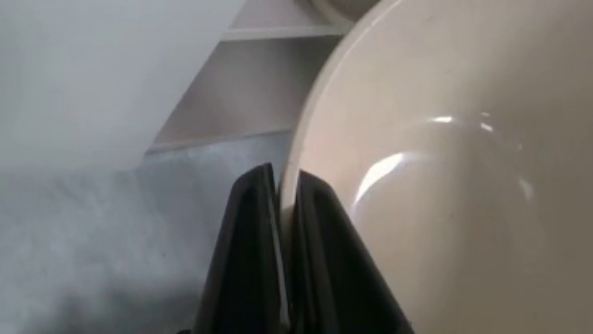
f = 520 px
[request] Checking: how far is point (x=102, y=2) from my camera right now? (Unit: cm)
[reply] 32.8 centimetres.
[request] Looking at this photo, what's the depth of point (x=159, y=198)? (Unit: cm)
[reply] 80.8 centimetres.
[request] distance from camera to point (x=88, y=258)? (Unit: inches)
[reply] 28.5 inches.
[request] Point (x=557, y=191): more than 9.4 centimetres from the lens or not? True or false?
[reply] True.
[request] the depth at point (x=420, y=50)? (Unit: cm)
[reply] 14.8 centimetres.
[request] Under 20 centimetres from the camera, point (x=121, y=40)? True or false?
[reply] False.
